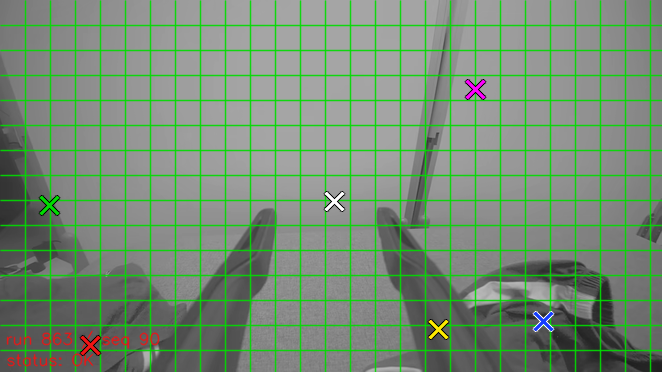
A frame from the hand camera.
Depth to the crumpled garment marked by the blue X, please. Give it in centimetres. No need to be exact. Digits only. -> 23
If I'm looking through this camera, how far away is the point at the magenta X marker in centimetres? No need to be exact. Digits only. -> 68
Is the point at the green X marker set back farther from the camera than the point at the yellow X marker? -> Yes.
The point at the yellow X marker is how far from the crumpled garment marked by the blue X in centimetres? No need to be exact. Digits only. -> 26
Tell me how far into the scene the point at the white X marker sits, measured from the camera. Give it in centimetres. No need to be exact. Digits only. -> 74
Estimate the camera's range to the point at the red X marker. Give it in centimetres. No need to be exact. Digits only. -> 21
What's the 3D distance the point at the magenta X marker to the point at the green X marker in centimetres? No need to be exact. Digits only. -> 117
